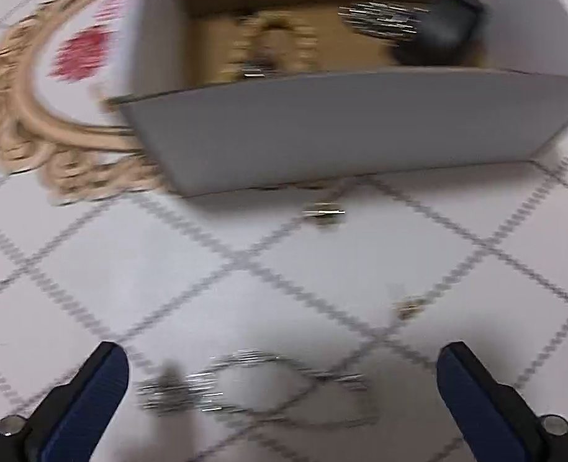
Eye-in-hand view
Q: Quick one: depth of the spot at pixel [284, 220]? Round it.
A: Roughly 6 inches.
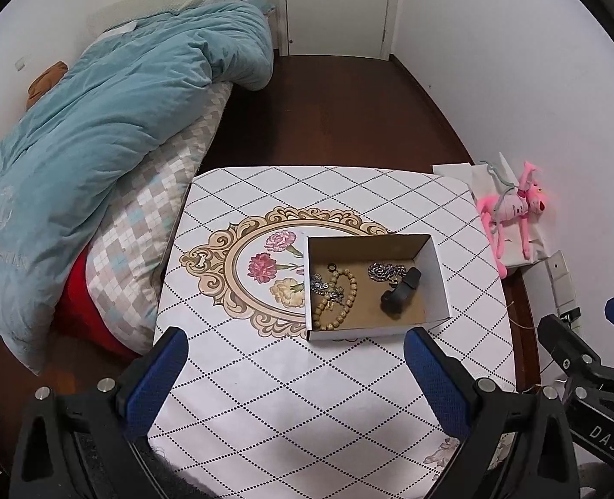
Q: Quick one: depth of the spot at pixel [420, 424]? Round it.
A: Roughly 11 inches.
